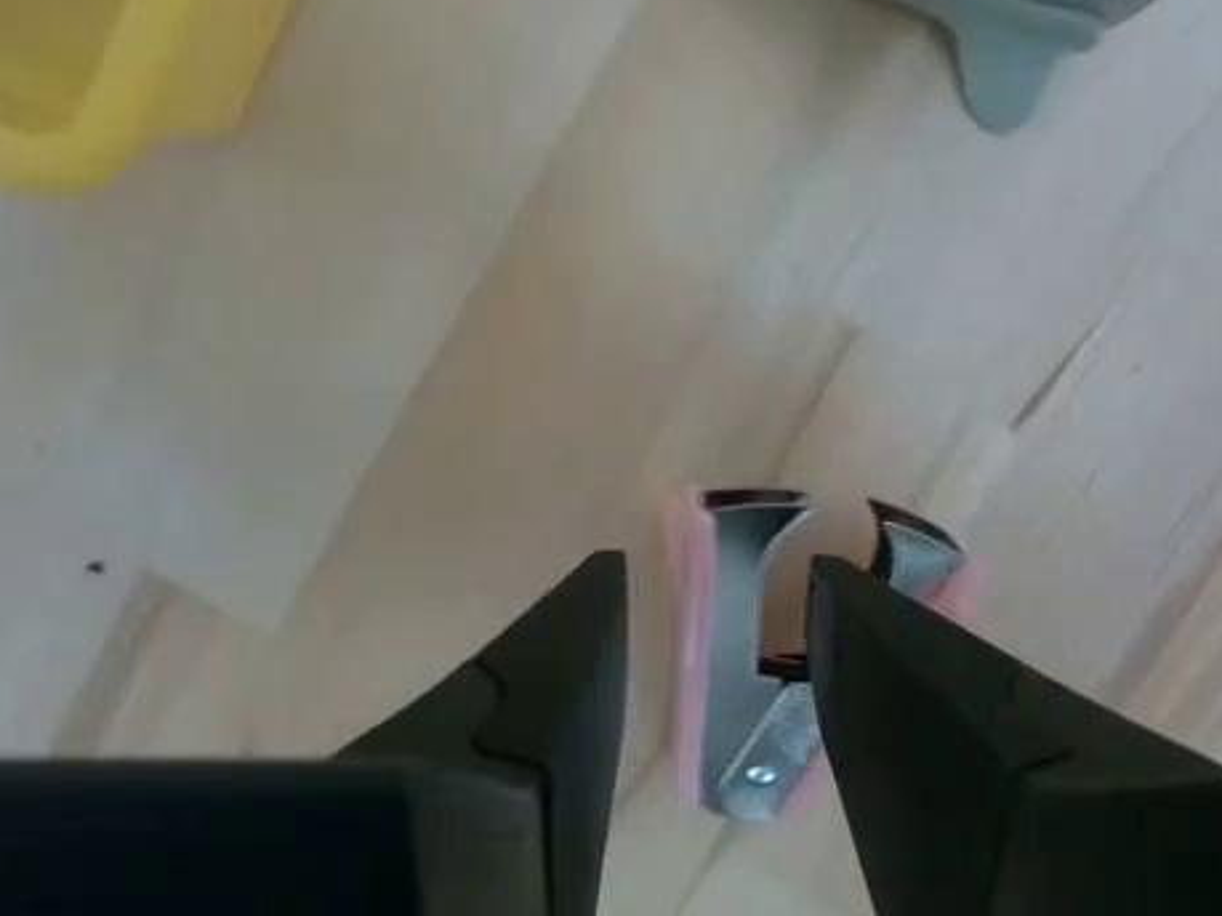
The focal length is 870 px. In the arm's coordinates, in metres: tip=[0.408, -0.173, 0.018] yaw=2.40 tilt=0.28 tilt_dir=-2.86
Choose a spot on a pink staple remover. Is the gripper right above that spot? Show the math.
Pink staple remover: pixel (736, 661)
Going straight down, the gripper lands at: (685, 547)
Error right in the picture ≈ 0.007 m
Error up in the picture ≈ -0.018 m
Picture right, in the arm's axes = (cos(yaw), sin(yaw)) = (cos(2.40), sin(2.40)) = (-0.737, 0.675)
Picture up, in the arm's axes = (-sin(yaw), cos(yaw)) = (-0.675, -0.737)
Move = error right * picture right + error up * picture up = 0.007 * (-0.737, 0.675) + (-0.018) * (-0.675, -0.737) = (0.007, 0.018) m
Target = tip + move = (0.408, -0.173) + (0.007, 0.018) = (0.415, -0.155) m
Distance to move = sqrt(0.007^2 + 0.018^2) = 0.019 m
Lined up (within 0.02 m)? 0.019 < 0.02, so yes
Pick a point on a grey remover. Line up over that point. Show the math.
Grey remover: pixel (997, 9)
Going straight down, the gripper lands at: (685, 547)
Error right in the picture ≈ 0.043 m
Error up in the picture ≈ 0.077 m
Picture right, in the arm's axes = (cos(yaw), sin(yaw)) = (cos(2.40), sin(2.40)) = (-0.737, 0.675)
Picture up, in the arm's axes = (-sin(yaw), cos(yaw)) = (-0.675, -0.737)
Move = error right * picture right + error up * picture up = 0.043 * (-0.737, 0.675) + 0.077 * (-0.675, -0.737) = (-0.084, -0.028) m
Target = tip + move = (0.408, -0.173) + (-0.084, -0.028) = (0.324, -0.201) m
Distance to move = sqrt((-0.084)^2 + (-0.028)^2) = 0.089 m
Lined up before the move (within 0.02 m)? 0.089 >= 0.02, so no
